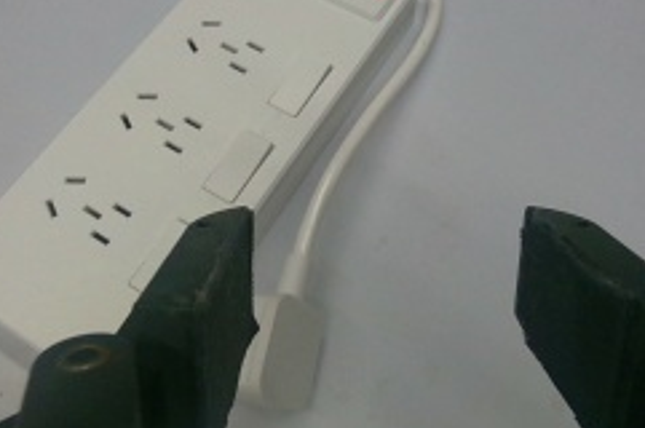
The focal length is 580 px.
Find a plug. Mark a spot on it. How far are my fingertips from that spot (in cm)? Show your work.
Where the fingertips would meet: pixel (379, 260), depth ~ 11.2 cm
Plug: pixel (282, 359), depth ~ 18.8 cm
Forward = object depth - fingertip depth = 18.8 - 11.2 = 7.6 cm
Right of the fingertips ~ -2.5 cm
Down from the fingertips ~ 3.8 cm
Distance = sqrt(forward**2 + right**2 + down**2) = sqrt(7.6**2 + (-2.5)**2 + 3.8**2) = 8.9 cm
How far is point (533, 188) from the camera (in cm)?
24.3
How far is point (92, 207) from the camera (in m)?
0.213
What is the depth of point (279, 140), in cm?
22.3
